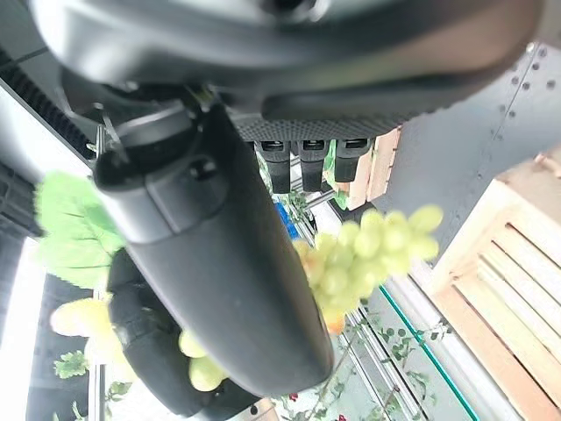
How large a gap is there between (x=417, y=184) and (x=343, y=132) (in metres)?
0.689

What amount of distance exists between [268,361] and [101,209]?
164mm

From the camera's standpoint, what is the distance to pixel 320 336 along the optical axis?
0.079 m

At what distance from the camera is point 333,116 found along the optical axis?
6.3cm

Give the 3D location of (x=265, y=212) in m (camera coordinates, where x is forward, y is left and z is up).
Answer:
(0.062, 0.004, 0.002)

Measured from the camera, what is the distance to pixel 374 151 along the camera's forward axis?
671 millimetres

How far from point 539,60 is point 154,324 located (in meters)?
0.523

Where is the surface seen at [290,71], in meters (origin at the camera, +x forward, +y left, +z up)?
(0.047, -0.002, 0.026)

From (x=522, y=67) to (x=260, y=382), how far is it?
512 millimetres

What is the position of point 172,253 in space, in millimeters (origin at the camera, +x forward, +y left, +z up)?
(53, 22, -7)

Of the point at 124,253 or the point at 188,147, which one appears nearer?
the point at 188,147

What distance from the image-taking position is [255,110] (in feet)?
0.201

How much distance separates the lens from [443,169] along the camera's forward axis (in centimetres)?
58.0

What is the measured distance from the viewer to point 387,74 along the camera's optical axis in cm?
4.9

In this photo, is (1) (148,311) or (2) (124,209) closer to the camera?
(2) (124,209)

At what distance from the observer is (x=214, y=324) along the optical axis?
0.199 ft

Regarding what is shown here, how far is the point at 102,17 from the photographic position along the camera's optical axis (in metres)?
0.038

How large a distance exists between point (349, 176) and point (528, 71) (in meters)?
0.394

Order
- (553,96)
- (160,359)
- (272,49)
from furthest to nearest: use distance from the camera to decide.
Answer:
(553,96), (160,359), (272,49)

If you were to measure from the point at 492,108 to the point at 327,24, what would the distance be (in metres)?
0.527

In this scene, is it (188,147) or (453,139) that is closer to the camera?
(188,147)

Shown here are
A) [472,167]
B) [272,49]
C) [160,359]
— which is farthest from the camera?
[472,167]

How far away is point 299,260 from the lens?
0.245 ft
